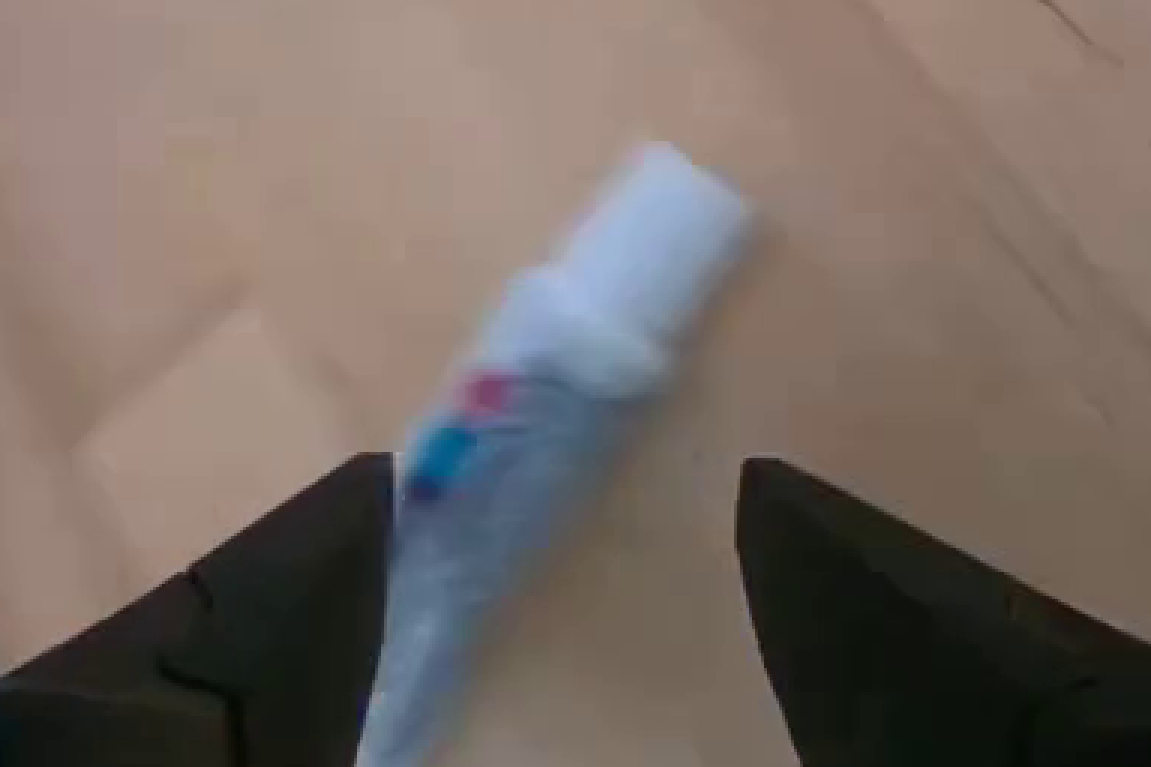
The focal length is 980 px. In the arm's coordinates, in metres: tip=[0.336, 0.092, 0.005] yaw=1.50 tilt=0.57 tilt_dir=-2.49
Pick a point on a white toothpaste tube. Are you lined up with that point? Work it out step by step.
White toothpaste tube: pixel (565, 367)
Spot straight below the gripper: (609, 484)
Error right in the image ≈ -0.002 m
Error up in the image ≈ 0.014 m
Image right, in the arm's axes = (cos(yaw), sin(yaw)) = (cos(1.50), sin(1.50)) = (0.071, 0.997)
Image up, in the arm's axes = (-sin(yaw), cos(yaw)) = (-0.997, 0.071)
Move = error right × image right + error up × image up = -0.002 × (0.071, 0.997) + 0.014 × (-0.997, 0.071) = (-0.014, -0.001) m
Goal = tip + move = (0.336, 0.092) + (-0.014, -0.001) = (0.322, 0.091) m
Length of the move = √((-0.014)² + (-0.001)²) = 0.014 m
Lined up (within 0.02 m)? 0.014 < 0.02, so yes
